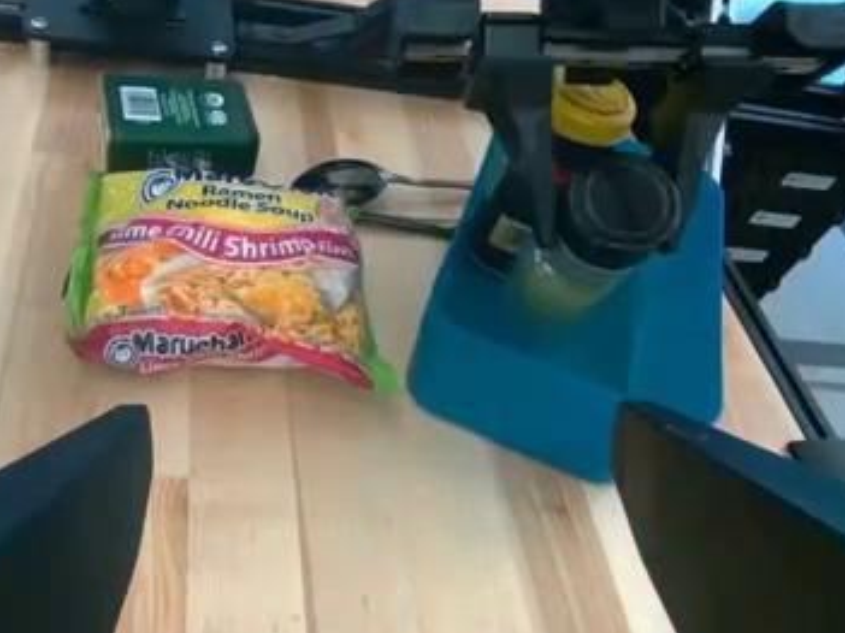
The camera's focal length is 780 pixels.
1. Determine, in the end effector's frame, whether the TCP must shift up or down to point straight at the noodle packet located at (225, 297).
down
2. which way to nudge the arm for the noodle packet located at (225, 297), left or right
left
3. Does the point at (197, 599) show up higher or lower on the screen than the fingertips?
lower
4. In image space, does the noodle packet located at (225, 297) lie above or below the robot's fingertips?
above
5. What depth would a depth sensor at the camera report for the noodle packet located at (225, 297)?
13.1 in
